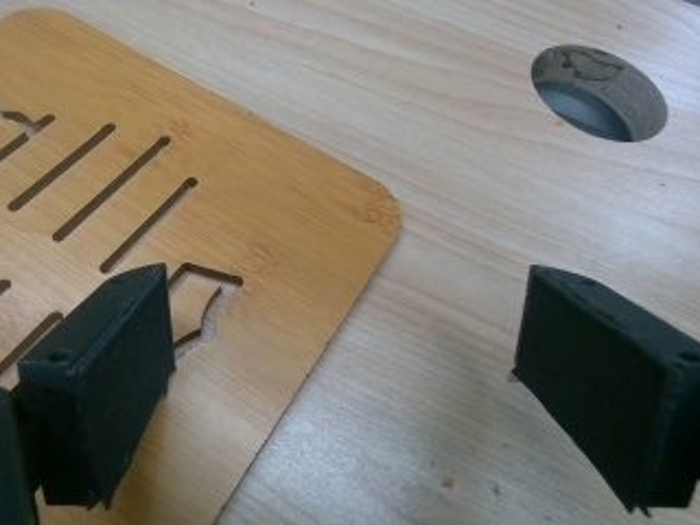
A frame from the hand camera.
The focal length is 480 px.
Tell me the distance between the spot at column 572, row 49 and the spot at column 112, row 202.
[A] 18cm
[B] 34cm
[A]
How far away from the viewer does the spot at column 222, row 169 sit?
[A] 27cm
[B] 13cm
[B]
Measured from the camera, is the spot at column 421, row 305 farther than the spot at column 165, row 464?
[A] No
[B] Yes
[B]
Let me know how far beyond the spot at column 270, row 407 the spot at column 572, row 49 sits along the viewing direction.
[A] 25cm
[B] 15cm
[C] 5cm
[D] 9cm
[D]
